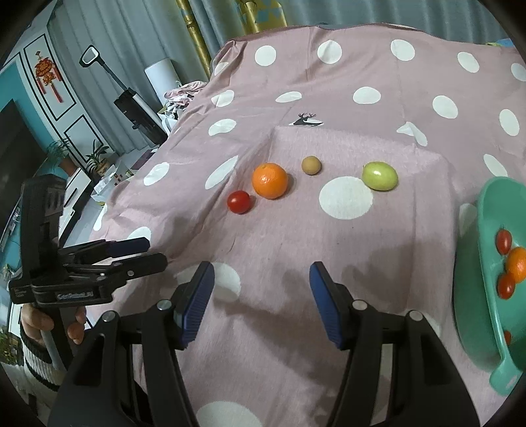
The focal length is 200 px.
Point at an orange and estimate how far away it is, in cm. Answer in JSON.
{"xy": [269, 177], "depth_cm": 24.2}
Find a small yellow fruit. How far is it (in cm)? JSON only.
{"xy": [311, 165], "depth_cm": 26.2}
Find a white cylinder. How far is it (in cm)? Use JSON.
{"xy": [163, 77], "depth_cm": 83.2}
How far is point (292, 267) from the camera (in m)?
0.201
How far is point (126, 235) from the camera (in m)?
0.300
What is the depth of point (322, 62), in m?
0.405
